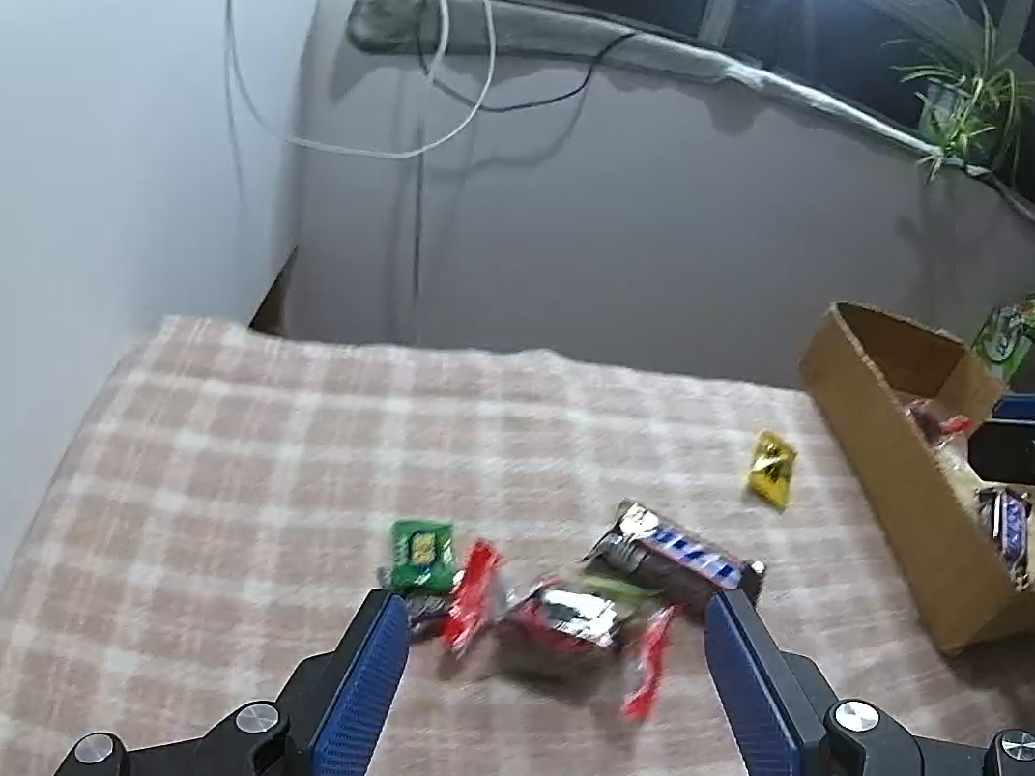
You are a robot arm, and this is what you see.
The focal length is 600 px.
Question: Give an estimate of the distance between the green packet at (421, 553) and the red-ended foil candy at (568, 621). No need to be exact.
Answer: About 64 millimeters apart.

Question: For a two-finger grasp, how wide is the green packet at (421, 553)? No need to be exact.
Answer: It measures about 24 millimeters.

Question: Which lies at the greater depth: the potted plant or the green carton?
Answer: The green carton, I'd say.

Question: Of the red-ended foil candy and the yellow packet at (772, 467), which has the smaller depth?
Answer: The red-ended foil candy, by the look of it.

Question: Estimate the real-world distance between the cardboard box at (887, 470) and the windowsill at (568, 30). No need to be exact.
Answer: My estimate is 537 millimeters.

